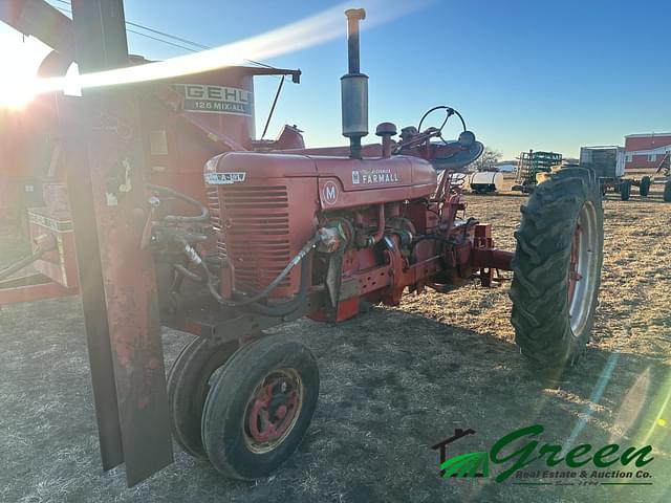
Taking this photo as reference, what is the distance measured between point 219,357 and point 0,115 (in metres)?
2.89

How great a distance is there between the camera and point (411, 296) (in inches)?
218

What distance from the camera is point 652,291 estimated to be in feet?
17.3

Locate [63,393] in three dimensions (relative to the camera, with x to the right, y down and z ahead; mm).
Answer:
(-1838, 960, 3268)

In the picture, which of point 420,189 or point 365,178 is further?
point 420,189

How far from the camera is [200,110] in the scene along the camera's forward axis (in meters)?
4.72

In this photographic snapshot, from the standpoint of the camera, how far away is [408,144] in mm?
4344

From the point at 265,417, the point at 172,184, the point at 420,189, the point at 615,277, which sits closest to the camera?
the point at 265,417

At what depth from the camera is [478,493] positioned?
2260 mm

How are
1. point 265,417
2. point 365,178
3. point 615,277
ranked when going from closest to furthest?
1. point 265,417
2. point 365,178
3. point 615,277

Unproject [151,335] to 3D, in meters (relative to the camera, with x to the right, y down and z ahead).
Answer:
(-0.77, 0.35, 2.01)

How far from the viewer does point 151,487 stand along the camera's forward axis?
2334 mm

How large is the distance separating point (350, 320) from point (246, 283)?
2.26 metres

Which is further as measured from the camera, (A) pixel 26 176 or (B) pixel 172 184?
(B) pixel 172 184

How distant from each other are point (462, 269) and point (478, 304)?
1.06m

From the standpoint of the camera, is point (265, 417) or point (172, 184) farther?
point (172, 184)

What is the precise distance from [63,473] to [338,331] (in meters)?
2.41

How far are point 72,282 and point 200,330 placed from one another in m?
0.79

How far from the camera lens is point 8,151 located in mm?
3924

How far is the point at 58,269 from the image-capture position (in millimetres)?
2496

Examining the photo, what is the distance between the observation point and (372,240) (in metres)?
3.03

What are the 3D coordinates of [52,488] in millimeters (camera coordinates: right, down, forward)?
(-1361, 1144, 2330)

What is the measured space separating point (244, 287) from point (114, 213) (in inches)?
31.8
